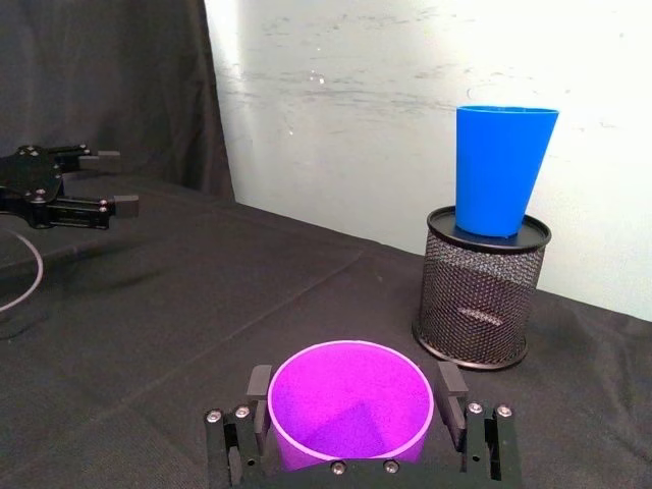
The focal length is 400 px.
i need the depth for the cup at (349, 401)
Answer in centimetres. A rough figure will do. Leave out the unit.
17
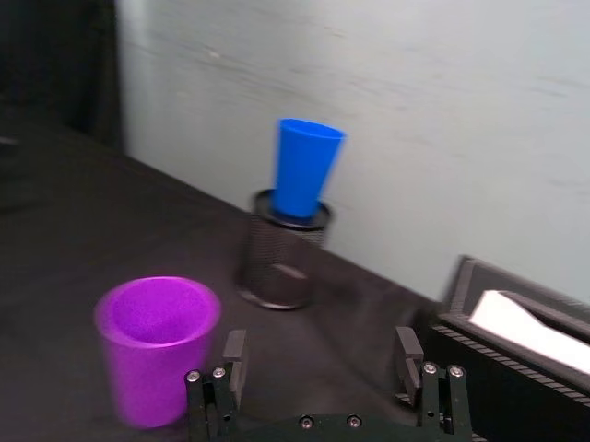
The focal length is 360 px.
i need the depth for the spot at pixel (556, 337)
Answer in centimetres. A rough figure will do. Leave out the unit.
26
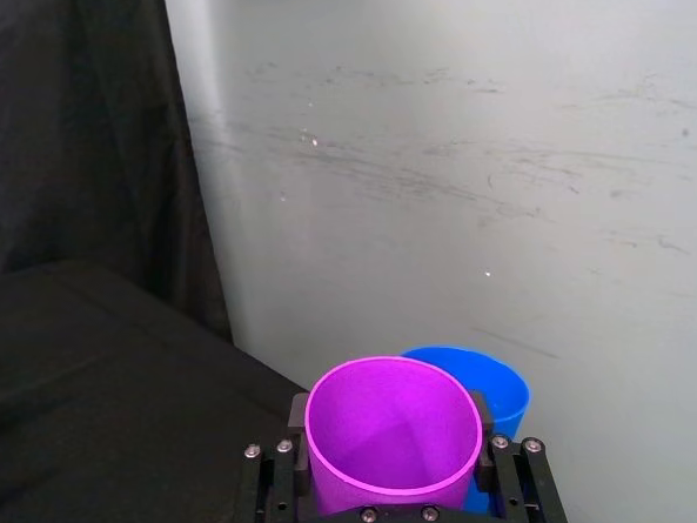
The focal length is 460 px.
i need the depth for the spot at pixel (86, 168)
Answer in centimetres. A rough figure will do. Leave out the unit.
75
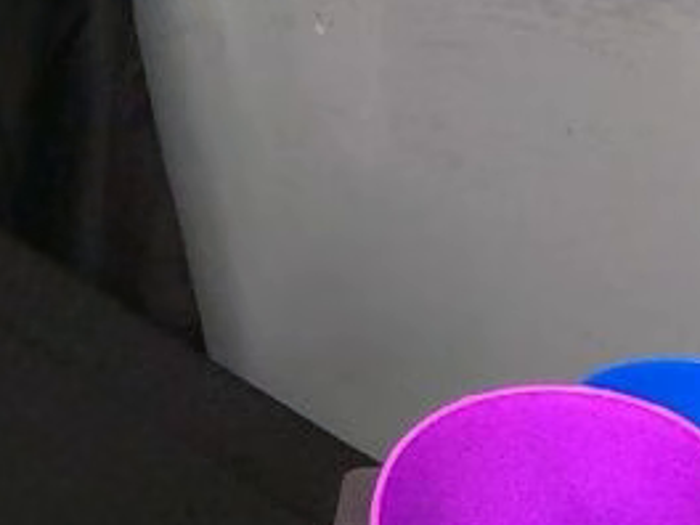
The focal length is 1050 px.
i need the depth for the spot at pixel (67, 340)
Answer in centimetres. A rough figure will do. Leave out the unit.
59
